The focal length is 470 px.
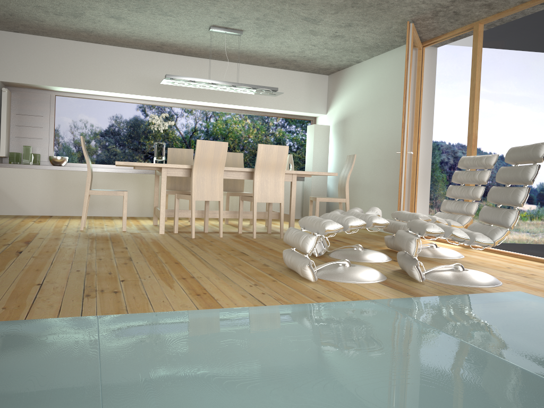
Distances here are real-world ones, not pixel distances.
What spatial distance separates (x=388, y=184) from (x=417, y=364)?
15.5 ft

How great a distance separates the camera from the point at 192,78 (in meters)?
5.60

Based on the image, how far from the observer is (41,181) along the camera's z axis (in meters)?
6.48

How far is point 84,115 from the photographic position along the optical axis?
7.04 meters

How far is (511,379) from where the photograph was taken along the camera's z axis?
1602 millimetres

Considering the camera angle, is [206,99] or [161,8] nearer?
[161,8]

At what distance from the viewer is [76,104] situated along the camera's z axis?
6997 millimetres

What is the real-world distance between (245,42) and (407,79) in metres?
2.28

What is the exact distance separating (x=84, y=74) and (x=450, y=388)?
254 inches

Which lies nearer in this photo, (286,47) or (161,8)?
(161,8)

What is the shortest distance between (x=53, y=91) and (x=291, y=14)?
3.84 metres

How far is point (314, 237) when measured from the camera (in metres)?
2.95

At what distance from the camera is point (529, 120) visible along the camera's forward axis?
14.6 feet

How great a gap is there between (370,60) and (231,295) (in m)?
5.14

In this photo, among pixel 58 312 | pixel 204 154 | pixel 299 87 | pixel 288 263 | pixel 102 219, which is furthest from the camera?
pixel 299 87

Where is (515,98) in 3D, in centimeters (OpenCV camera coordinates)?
(238, -90, 462)

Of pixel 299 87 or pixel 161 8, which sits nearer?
pixel 161 8

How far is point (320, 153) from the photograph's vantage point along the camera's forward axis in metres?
7.52

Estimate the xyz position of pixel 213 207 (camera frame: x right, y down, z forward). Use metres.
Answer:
(-0.91, 0.28, 7.36)

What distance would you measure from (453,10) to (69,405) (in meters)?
4.90

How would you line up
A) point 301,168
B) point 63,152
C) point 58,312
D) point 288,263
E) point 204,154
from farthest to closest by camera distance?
1. point 301,168
2. point 63,152
3. point 204,154
4. point 288,263
5. point 58,312

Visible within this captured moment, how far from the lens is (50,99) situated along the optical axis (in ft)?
22.3

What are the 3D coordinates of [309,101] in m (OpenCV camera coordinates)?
(0.64, -1.48, 7.89)
